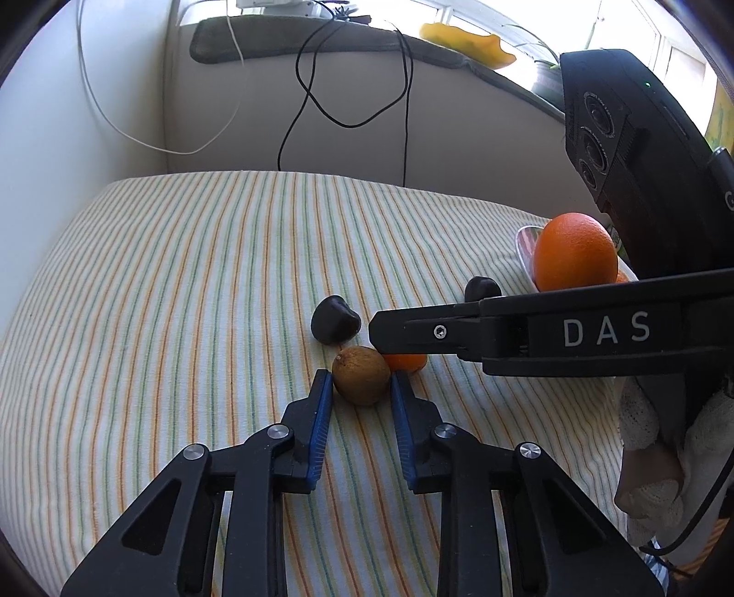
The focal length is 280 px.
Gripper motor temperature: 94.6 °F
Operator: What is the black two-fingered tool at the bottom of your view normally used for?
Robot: Gripping and picking up objects
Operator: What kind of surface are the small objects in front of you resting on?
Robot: A striped cloth
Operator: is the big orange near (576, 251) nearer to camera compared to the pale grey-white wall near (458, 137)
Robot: yes
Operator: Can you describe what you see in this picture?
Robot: A black gripper is closing around a small round brown object on a striped cloth, with dark objects and orange round ones nearby and a pale wall and windows behind.
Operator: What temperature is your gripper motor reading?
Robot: My gripper motor is reading 94.6 °F.
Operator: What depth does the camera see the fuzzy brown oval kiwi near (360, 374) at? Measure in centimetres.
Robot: 11.4 cm
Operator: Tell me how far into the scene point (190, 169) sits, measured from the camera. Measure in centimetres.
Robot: 37.5 cm
